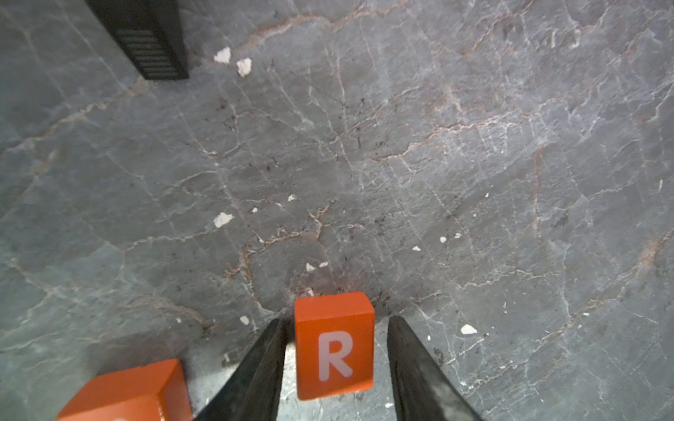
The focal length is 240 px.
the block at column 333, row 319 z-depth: 3 inches
